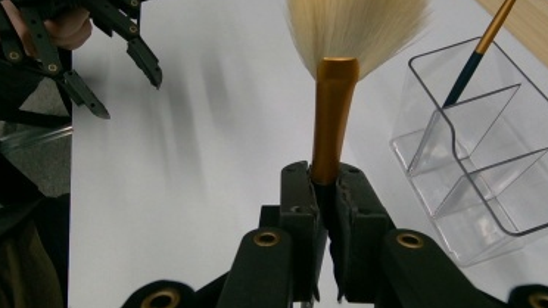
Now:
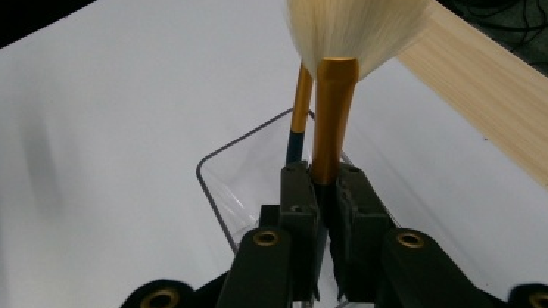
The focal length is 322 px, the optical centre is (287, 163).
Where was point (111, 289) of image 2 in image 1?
[273, 164]
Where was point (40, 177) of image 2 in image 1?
[217, 80]
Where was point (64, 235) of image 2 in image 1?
[236, 122]
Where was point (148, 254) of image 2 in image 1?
[303, 145]
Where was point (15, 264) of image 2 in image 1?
[198, 135]
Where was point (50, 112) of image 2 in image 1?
[225, 37]
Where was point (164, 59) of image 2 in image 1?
hidden
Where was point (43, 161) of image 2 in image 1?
[219, 70]
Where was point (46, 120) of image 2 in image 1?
[221, 41]
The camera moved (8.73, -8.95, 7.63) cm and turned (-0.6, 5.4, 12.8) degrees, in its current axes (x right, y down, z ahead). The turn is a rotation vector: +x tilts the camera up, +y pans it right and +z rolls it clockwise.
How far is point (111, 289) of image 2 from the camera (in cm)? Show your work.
Match in image 1: (273, 164)
Lens distortion: small
With the camera's turn undone = (273, 164) rotated by (0.6, -5.4, -12.8) degrees = (243, 167)
Parallax in x = 243 - 111 = 132 px
Pixels from centre = 243 - 287 = -44 px
Depth = (focal length × move right - pixels from centre × move ahead) / parallax = (322 × 8.73 - (-44) × 7.63) / 132 = (2811.06 - (-335.72)) / 132 = 3146.78 / 132 = 23.8 cm
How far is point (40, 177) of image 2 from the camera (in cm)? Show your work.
Match in image 1: (217, 80)
Lens distortion: small
With the camera's turn undone = (217, 80) rotated by (0.6, -5.4, -12.8) degrees = (167, 96)
Parallax in x = 167 - 40 = 127 px
Pixels from centre = 167 - 287 = -120 px
Depth = (focal length × move right - pixels from centre × move ahead) / parallax = (322 × 8.73 - (-120) × 7.63) / 127 = (2811.06 - (-915.6)) / 127 = 3726.66 / 127 = 29.3 cm
